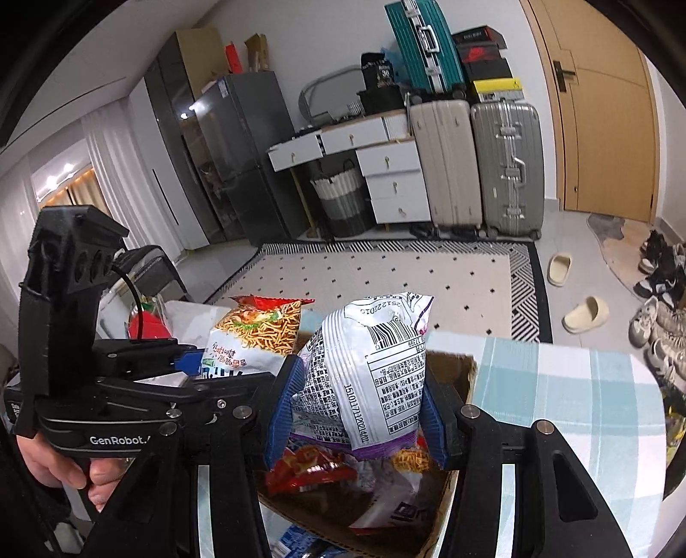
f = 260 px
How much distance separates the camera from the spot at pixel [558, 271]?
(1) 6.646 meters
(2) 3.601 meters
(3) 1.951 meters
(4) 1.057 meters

4

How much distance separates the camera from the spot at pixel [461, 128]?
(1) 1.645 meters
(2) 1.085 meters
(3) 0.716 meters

2

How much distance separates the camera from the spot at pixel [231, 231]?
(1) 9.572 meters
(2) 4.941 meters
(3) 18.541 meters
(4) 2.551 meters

4

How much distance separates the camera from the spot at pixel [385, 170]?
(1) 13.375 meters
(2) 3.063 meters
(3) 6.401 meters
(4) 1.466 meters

4

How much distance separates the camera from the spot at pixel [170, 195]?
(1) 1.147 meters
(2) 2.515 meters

2

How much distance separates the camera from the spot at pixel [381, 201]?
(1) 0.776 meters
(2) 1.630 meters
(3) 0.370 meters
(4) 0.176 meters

2

